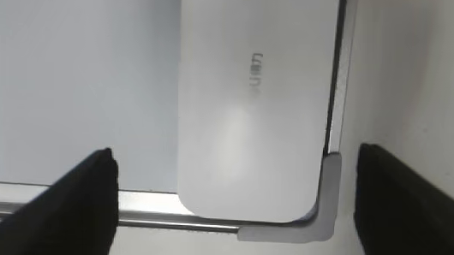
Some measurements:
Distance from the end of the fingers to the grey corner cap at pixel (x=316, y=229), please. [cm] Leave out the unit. 11.5
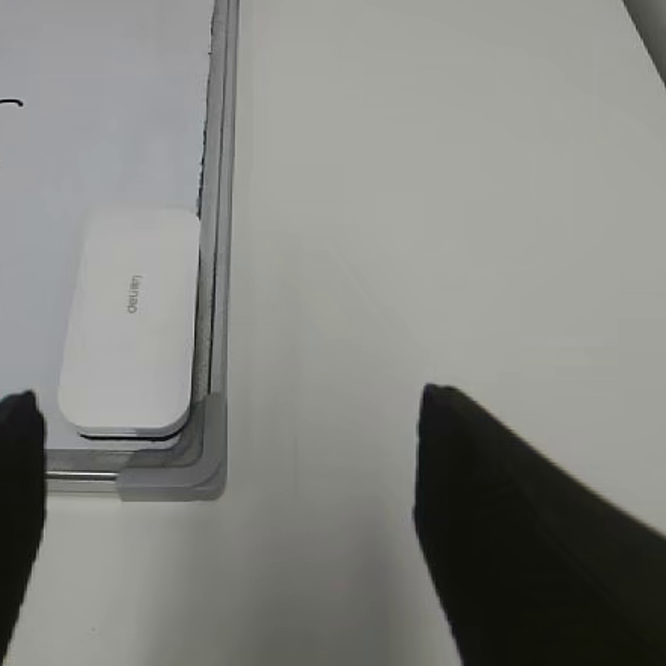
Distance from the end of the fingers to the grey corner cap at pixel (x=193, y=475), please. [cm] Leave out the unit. 21.6
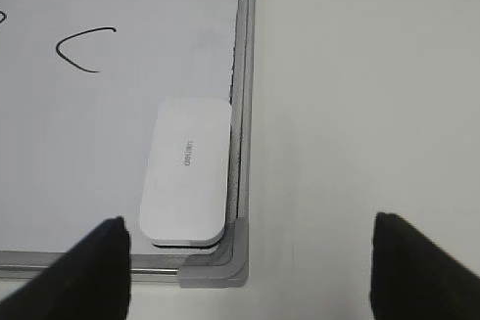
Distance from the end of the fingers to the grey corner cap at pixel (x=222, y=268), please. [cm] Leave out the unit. 21.8
